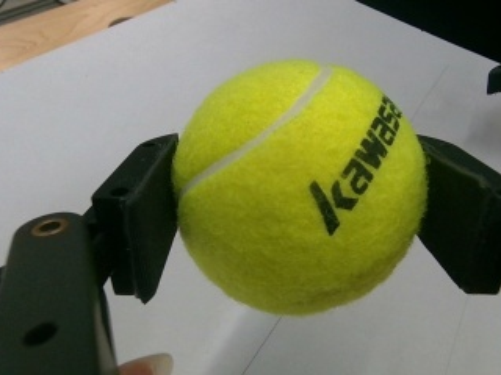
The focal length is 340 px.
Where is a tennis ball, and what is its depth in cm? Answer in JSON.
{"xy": [299, 171], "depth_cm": 7.4}
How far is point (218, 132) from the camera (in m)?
0.08
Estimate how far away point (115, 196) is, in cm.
7.8
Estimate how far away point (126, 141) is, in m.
0.26
